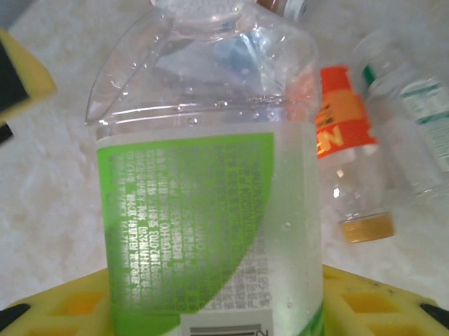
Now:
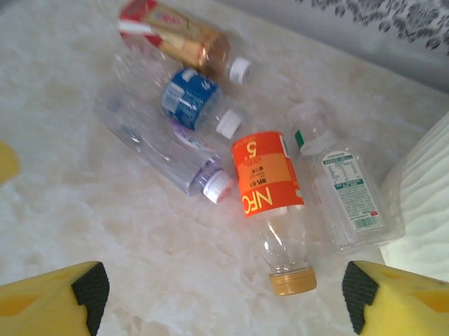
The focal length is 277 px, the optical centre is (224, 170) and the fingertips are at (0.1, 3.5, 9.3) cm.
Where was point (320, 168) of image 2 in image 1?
[399, 102]
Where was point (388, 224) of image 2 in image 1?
out of view
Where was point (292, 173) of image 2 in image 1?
[362, 111]
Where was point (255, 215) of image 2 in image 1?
[321, 160]
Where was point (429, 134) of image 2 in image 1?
out of view
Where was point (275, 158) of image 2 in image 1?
[342, 95]
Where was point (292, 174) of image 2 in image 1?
[363, 112]
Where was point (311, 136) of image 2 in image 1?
[382, 72]
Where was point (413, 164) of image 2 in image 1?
out of view
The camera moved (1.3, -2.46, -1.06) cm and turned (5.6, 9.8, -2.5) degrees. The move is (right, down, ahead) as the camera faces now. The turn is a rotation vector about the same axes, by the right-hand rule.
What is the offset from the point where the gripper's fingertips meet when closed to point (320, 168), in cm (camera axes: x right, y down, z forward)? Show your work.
Same point in image 1: (399, 102)
Lens distortion: small
With the camera's turn undone = (399, 102) rotated by (-5.6, -9.8, 2.5) degrees = (338, 141)
Disparity in y = 141 - 168 = -27 px
Pixels from centre = 141 - 170 = -29 px
Depth = (focal length * move down - pixels from centre * move ahead) / disparity = (277 * (-2.46) - (-29) * (-1.06)) / (-27) = (-681.42 - 30.74) / (-27) = -712.16 / (-27) = 26.4 cm
Right of the camera = (x - centre x) * depth / focal length = (320 - 224) * 26.4 / 277 = 9.1 cm
Down from the camera = (y - centre y) * depth / focal length = (168 - 170) * 26.4 / 277 = -0.2 cm
Offset = (right, down, depth) - fingertips = (9.1, -0.2, 26.4) - (0.1, 3.5, 9.3) = (9.0, -3.7, 17.1) cm
Between the fingers? no
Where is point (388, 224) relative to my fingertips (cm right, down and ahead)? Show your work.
Same point in image 1: out of view, so can't triangulate
Estimated depth ≈ 23.2 cm
Right of the camera ≈ 13.9 cm
Down from the camera ≈ 4.5 cm
Offset = (right, down, depth) - fingertips = (13.9, 4.5, 23.2) - (0.1, 3.5, 9.3) = (13.8, 1.0, 13.9) cm
Between the fingers? no
